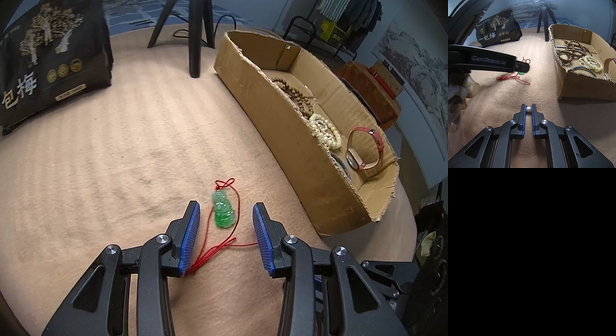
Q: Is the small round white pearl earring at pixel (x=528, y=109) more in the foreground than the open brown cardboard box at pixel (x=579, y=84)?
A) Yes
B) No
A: B
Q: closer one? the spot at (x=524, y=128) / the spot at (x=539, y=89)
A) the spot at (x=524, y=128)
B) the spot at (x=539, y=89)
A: A
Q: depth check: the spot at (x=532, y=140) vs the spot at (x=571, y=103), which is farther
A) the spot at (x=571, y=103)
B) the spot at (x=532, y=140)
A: A
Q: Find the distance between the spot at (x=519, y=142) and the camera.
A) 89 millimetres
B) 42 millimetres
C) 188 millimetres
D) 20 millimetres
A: A
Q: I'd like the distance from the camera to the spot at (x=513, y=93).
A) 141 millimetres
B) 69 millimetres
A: A
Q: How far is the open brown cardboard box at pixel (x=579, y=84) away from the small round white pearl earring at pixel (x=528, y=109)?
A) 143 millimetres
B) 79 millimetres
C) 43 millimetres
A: B
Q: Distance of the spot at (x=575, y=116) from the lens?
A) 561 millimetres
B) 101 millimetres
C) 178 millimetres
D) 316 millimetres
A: B
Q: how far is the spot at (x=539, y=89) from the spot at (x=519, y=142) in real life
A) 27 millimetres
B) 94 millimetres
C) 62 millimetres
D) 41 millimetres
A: B
